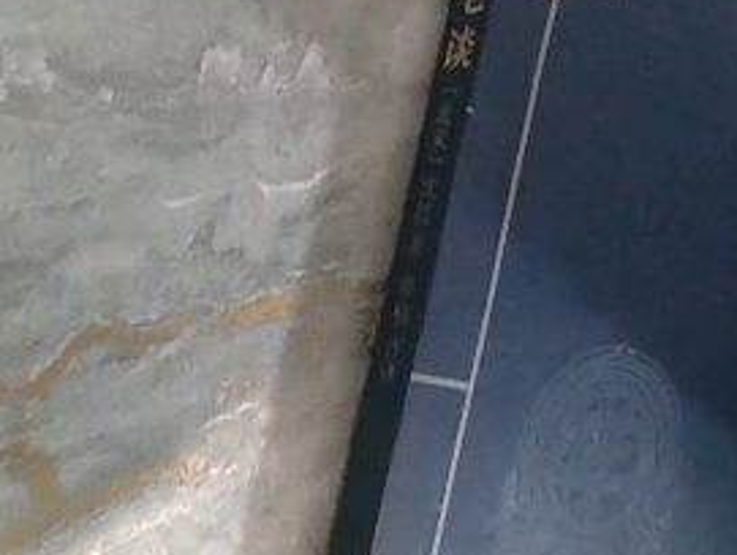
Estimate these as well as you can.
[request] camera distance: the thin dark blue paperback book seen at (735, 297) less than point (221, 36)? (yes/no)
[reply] No.
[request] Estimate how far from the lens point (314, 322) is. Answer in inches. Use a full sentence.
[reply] The range from the camera to point (314, 322) is 5.0 inches.
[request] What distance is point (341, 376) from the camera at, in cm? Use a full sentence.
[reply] The distance from the camera to point (341, 376) is 13.1 centimetres.
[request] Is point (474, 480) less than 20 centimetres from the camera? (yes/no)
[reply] Yes.
